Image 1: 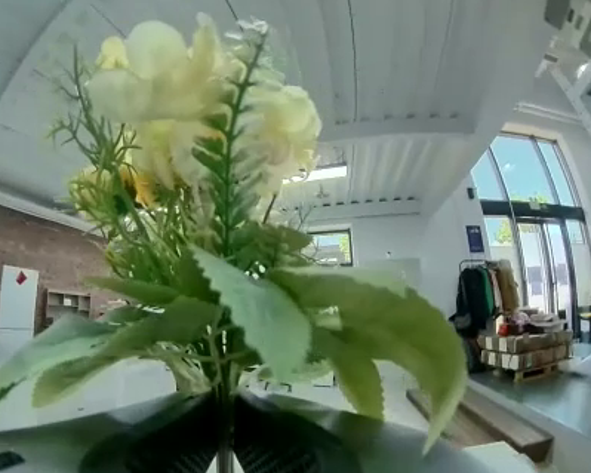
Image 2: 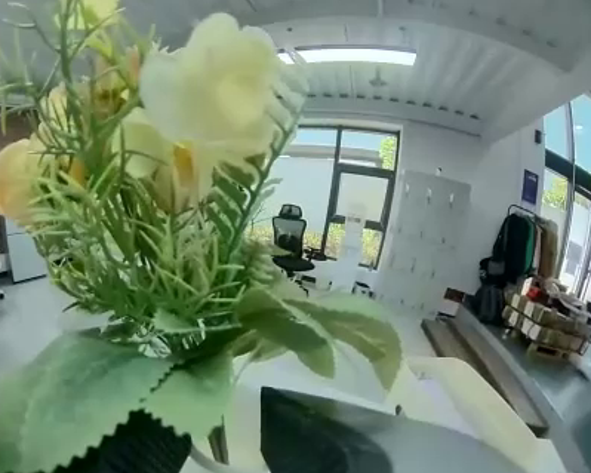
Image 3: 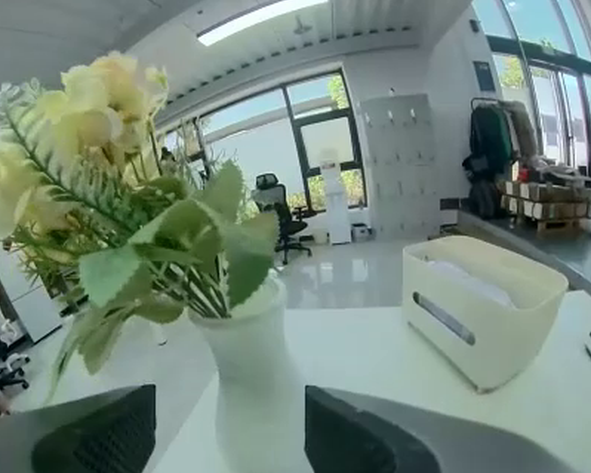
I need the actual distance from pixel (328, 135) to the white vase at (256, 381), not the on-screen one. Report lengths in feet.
13.0 feet.
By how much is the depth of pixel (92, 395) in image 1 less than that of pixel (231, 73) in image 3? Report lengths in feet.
5.8 feet.
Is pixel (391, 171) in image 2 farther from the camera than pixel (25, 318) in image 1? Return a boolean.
True
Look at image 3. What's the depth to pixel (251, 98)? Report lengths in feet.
11.7 feet.
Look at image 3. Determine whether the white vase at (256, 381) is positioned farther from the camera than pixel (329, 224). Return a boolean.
False
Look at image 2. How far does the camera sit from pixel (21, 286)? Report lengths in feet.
4.5 feet.
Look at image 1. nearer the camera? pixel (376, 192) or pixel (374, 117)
Pixel (374, 117).
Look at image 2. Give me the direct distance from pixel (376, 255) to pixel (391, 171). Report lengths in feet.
4.4 feet.
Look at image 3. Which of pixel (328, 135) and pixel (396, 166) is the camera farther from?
Pixel (328, 135).
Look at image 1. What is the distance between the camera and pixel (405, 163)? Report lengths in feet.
9.7 feet.
